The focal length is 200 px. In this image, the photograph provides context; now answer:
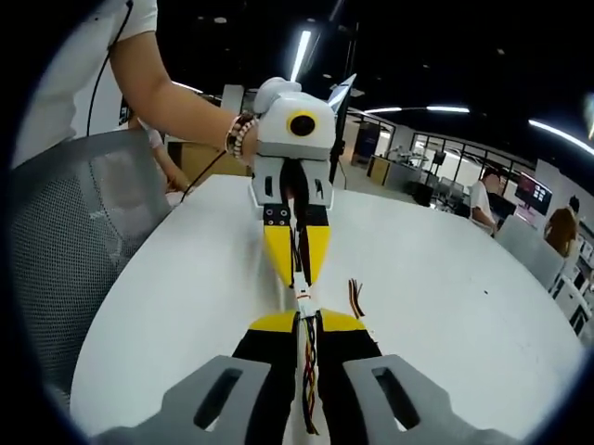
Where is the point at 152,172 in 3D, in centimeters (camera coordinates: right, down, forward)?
(-26.6, -9.3, 26.1)

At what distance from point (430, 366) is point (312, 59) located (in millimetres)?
4891

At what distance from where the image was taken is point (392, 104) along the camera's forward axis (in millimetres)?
4633

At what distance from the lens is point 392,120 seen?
5.25 m

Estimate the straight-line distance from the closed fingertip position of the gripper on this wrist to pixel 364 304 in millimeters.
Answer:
106

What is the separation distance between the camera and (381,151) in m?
5.65

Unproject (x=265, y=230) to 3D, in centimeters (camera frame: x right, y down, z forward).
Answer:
(-2.9, 0.4, 15.1)

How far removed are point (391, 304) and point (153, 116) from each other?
0.46 meters

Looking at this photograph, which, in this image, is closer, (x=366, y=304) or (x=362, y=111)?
(x=366, y=304)

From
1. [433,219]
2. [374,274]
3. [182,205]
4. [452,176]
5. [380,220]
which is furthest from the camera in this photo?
[452,176]

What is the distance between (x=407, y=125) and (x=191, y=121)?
690.7 cm

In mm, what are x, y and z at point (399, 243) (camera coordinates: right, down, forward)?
(198, 37, 369)

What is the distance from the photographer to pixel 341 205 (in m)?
0.50

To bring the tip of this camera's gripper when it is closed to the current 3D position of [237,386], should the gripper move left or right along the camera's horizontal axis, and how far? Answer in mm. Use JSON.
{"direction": "left", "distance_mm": 31}

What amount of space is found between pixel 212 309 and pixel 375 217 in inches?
16.63

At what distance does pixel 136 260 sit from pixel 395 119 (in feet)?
22.62

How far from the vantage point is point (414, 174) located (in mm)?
4512

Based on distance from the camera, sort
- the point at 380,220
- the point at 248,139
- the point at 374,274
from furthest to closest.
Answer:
the point at 380,220, the point at 374,274, the point at 248,139

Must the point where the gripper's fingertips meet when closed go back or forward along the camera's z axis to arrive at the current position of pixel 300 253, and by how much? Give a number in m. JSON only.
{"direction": "forward", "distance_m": 0.031}

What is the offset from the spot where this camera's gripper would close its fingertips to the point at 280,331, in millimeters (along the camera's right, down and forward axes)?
(-22, -4, -43)

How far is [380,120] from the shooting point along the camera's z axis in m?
5.28

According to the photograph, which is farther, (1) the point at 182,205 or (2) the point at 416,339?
(1) the point at 182,205

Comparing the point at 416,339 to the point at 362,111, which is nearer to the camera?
the point at 416,339

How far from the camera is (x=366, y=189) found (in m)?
3.96

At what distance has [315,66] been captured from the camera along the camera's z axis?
11.455 feet

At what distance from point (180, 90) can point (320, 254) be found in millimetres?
333

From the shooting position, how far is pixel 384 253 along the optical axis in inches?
12.60
